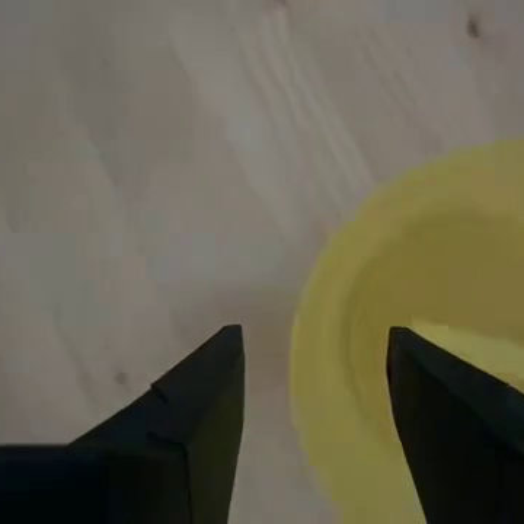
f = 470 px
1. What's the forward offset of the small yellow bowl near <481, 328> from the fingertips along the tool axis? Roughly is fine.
Approx. 5 centimeters.
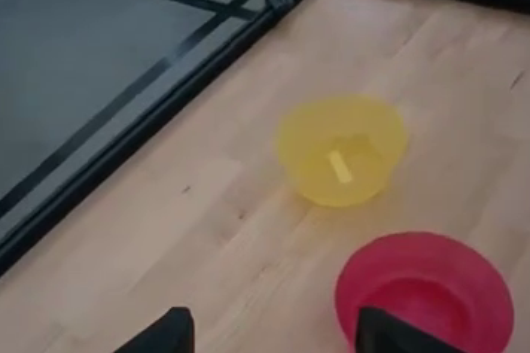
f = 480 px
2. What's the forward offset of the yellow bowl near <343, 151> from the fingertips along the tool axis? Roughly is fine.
Approx. 40 centimeters.
